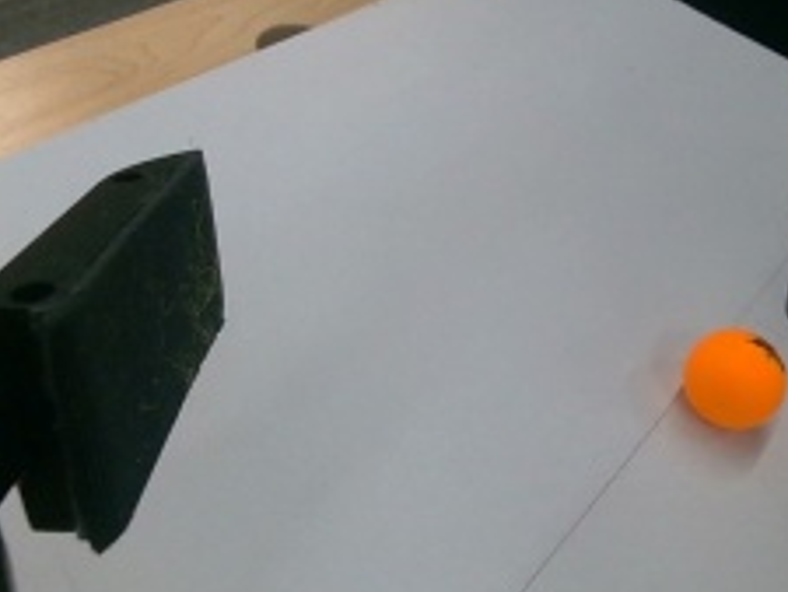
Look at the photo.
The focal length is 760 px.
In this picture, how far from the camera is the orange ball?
11.6 inches
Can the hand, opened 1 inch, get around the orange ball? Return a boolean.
False
